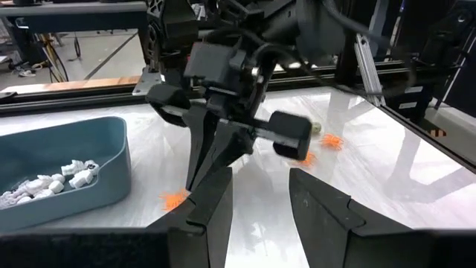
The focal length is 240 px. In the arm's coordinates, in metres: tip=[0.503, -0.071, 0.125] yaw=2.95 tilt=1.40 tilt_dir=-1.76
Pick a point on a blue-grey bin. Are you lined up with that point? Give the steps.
Blue-grey bin: at (39, 150)
Where the gripper would land, going straight down: below the image
Gap right in the image: about -0.254 m
Gap up in the image: about 0.156 m
Image right, in the arm's axes = (cos(yaw), sin(yaw)) = (cos(2.95), sin(2.95)) = (-0.982, 0.190)
Image up, in the arm's axes = (-sin(yaw), cos(yaw)) = (-0.190, -0.982)
Move = gap right * image right + gap up * image up = -0.254 * (-0.982, 0.190) + 0.156 * (-0.190, -0.982) = (0.220, -0.201) m
Goal = tip + move = (0.503, -0.071) + (0.220, -0.201) = (0.723, -0.272) m
Distance to move = sqrt(0.220^2 + (-0.201)^2) = 0.298 m
Lined up (within 0.02 m)? 0.298 >= 0.02, so no
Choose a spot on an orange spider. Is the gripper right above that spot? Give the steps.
Orange spider: at (331, 141)
Where the gripper would land, going straight down: below the image
Gap right in the image: about 0.115 m
Gap up in the image: about 0.204 m
Image right, in the arm's axes = (cos(yaw), sin(yaw)) = (cos(2.95), sin(2.95)) = (-0.982, 0.190)
Image up, in the arm's axes = (-sin(yaw), cos(yaw)) = (-0.190, -0.982)
Move = gap right * image right + gap up * image up = 0.115 * (-0.982, 0.190) + 0.204 * (-0.190, -0.982) = (-0.152, -0.178) m
Goal = tip + move = (0.503, -0.071) + (-0.152, -0.178) = (0.351, -0.249) m
Distance to move = sqrt((-0.152)^2 + (-0.178)^2) = 0.234 m
Lined up (within 0.02 m)? 0.234 >= 0.02, so no
